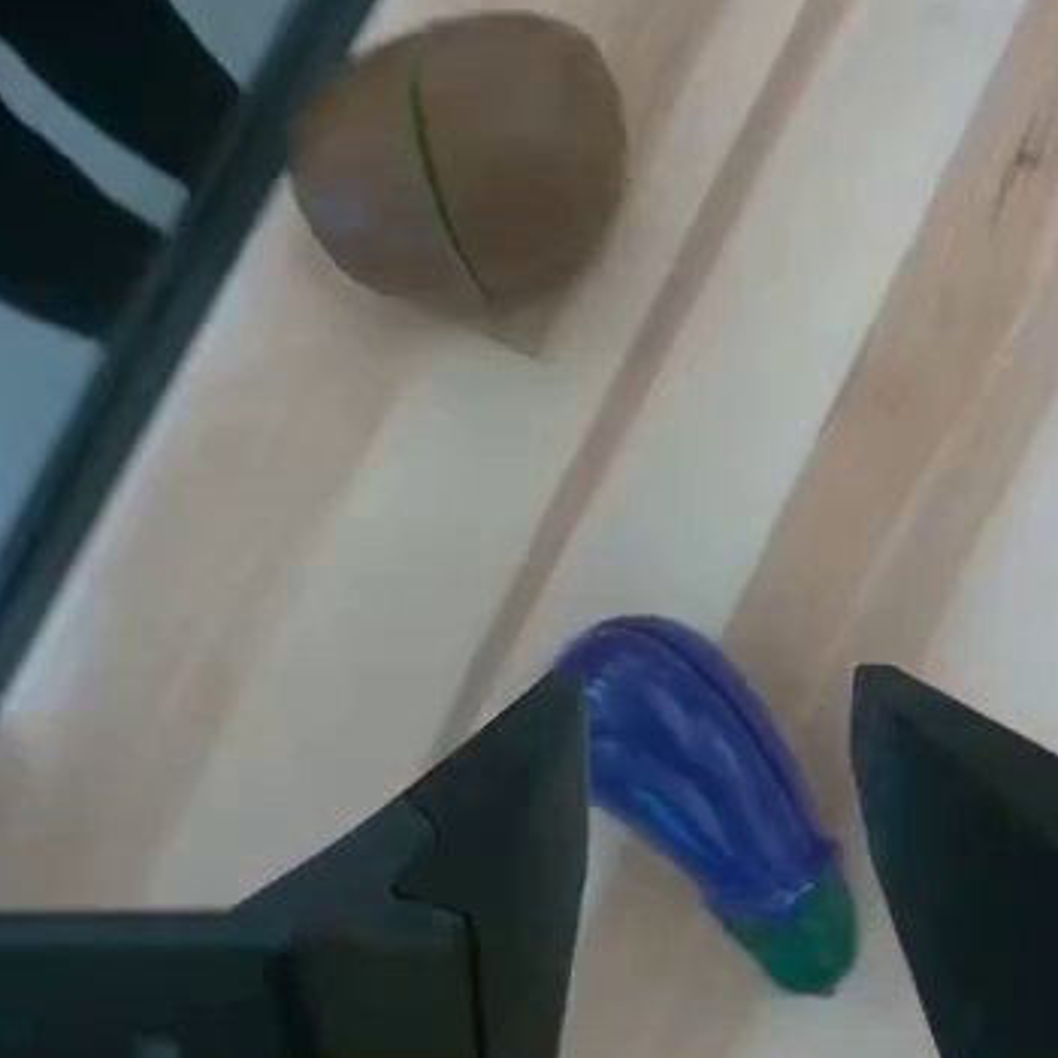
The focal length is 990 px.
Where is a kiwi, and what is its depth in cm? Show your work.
Location: (460, 140)
Endpoints: (294, 161), (624, 161)
Size in pixels = 624 - 294 = 330 px
Actual size ≈ 6.4 cm
Depth = focal length × actual size / size in pixels = 990 × 6.4 / 330 = 19.2 cm
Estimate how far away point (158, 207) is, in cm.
23.7
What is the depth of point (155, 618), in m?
0.220
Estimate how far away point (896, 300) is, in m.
0.201
